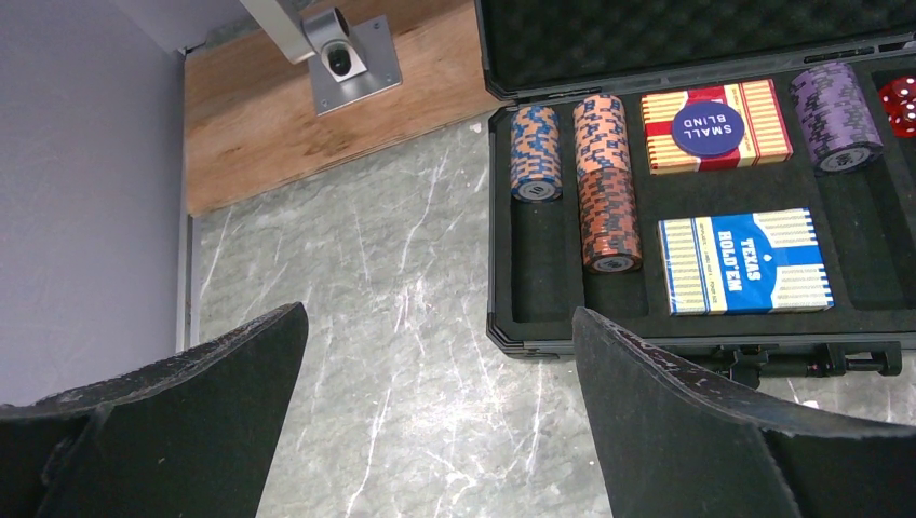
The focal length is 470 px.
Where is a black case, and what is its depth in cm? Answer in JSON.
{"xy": [628, 49], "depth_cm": 37.7}
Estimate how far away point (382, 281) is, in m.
0.439
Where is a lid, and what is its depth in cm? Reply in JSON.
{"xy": [561, 43], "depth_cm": 38.7}
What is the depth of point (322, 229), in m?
0.474
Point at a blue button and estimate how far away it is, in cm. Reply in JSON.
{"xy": [708, 124], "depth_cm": 33.1}
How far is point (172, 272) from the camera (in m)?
0.538
